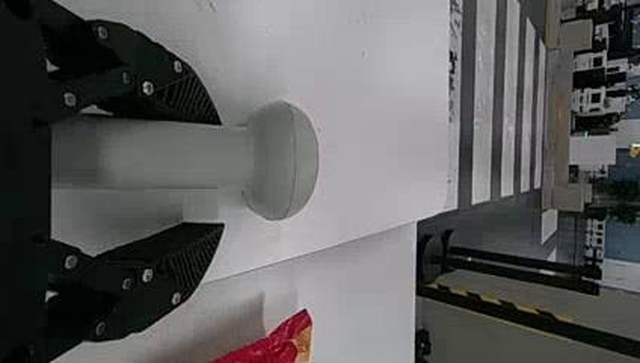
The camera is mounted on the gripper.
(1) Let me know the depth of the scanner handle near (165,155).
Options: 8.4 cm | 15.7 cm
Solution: 15.7 cm
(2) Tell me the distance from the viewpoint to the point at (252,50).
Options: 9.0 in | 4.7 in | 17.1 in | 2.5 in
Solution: 9.0 in
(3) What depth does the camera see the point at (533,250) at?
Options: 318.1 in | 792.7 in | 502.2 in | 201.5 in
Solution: 201.5 in
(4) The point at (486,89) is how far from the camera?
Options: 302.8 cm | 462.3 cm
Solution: 302.8 cm
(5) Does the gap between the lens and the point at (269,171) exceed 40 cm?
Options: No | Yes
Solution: No
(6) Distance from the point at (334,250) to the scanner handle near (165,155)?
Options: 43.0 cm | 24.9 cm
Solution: 24.9 cm
